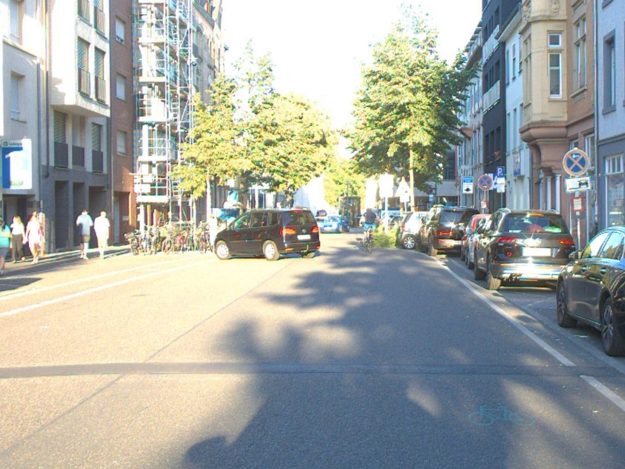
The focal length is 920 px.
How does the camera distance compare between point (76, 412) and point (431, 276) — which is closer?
point (76, 412)

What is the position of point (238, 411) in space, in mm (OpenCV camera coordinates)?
(-570, 1314, 7297)

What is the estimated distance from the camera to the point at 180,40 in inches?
2122

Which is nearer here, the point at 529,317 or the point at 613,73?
the point at 529,317

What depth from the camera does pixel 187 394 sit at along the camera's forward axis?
8.00m

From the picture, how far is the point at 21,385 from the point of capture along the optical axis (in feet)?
28.4

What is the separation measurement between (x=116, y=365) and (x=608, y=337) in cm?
551

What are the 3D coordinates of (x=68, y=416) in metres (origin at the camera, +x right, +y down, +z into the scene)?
(-1.85, 1.32, 7.26)

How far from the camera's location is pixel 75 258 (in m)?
35.5

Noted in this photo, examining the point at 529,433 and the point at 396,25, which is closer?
the point at 529,433

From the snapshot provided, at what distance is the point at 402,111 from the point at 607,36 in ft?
56.0

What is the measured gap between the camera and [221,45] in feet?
257

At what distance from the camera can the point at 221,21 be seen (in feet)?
258

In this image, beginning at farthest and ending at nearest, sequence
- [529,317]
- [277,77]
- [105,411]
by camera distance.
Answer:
[277,77]
[529,317]
[105,411]

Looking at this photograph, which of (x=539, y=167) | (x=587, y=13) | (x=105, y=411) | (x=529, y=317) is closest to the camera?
(x=105, y=411)

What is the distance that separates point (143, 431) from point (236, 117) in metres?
48.4

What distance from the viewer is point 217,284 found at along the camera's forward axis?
20624 millimetres

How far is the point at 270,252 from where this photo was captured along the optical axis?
3037 centimetres

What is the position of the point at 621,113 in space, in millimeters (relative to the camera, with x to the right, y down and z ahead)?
(8775, -3256, 25521)

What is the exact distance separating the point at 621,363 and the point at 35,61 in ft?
102

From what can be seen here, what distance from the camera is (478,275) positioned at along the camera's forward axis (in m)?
21.6

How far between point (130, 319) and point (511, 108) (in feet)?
117

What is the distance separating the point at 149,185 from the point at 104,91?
9332mm
